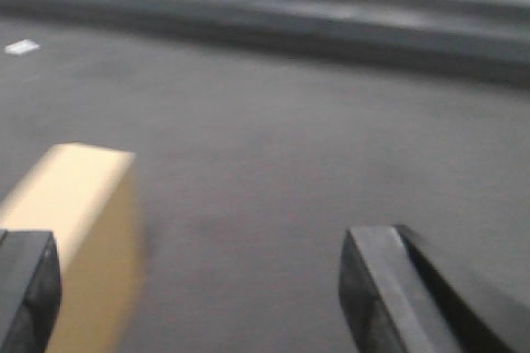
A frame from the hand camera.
Distance the end effector must still advance to come level with the box at (79,232), in millimeters? Answer in JSON.
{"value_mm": 205}
How far to the side of the end effector does the box at (79,232) lie, in millimeters? Answer in JSON. Count right as positive.
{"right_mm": -73}
